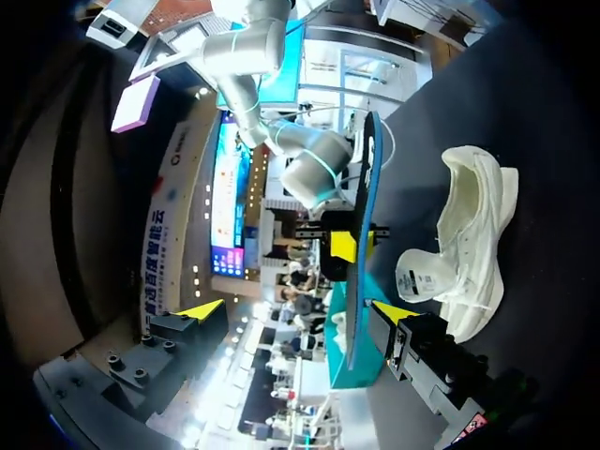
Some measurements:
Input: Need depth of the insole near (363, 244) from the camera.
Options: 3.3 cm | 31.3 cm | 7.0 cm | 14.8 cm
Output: 14.8 cm
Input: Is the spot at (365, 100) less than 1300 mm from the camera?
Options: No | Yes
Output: No
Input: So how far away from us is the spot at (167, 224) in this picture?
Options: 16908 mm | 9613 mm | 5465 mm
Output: 5465 mm
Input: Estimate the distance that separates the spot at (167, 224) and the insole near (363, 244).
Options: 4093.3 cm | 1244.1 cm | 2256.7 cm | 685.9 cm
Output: 685.9 cm
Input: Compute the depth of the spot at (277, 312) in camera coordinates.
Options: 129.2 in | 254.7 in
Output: 254.7 in
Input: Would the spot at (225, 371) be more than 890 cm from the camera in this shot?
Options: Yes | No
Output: No
